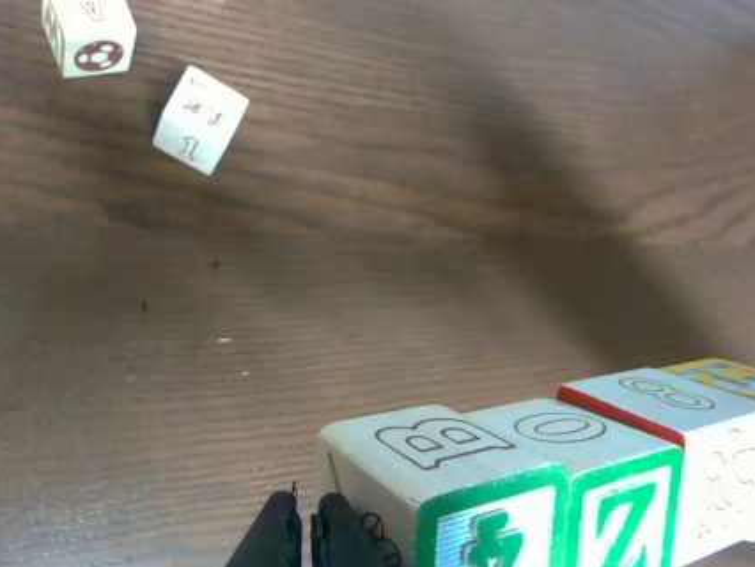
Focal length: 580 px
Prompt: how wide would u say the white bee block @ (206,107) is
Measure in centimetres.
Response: Approximately 2.9 centimetres

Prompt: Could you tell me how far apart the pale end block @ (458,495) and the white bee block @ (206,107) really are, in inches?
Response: Approximately 8.5 inches

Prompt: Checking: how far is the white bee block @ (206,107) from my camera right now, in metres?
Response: Approximately 0.249 metres

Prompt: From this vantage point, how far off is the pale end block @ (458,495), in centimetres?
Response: Approximately 8.0 centimetres

